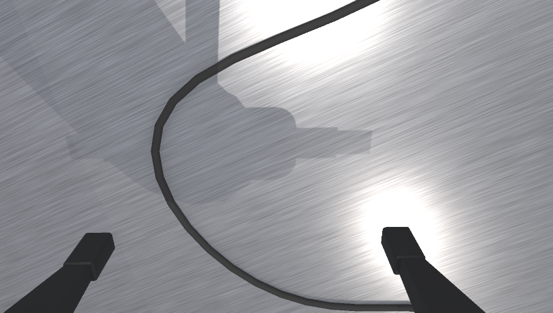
[INFO] sideways offset of pixel (188, 30) from fingertips: Left: 1.3 inches
[INFO] pixel (149, 56) left or right of hand: Left
[INFO] range to pixel (11, 149) from gripper tips: 6.6 inches
[INFO] pixel (188, 30) vertical alignment error from the gripper's centerline, hand camera: Up: 2.3 inches
[INFO] pixel (188, 30) forward distance from tips along the gripper's axis: 3.6 inches
[INFO] fingertip advance needed to reach pixel (149, 56): 3.6 inches
